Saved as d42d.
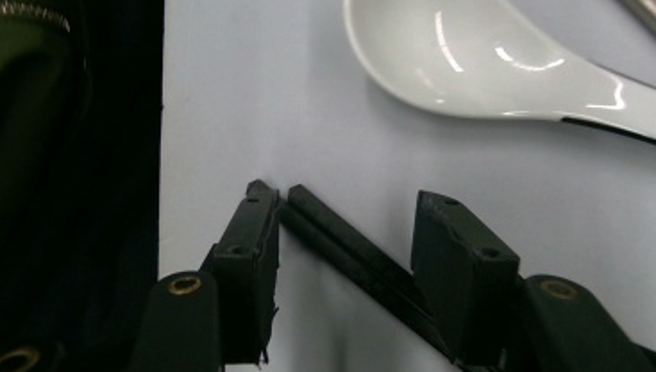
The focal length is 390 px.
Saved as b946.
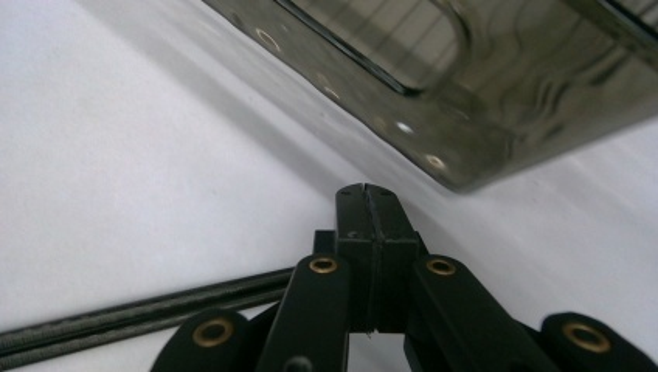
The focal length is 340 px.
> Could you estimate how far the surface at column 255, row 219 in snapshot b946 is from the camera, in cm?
10.9 cm
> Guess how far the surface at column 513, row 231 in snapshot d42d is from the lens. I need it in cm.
11.5 cm
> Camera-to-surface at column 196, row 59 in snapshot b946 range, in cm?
12.2 cm
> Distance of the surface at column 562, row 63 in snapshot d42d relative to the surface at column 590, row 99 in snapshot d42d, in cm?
1.2 cm
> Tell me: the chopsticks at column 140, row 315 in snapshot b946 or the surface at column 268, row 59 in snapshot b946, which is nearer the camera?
the chopsticks at column 140, row 315 in snapshot b946
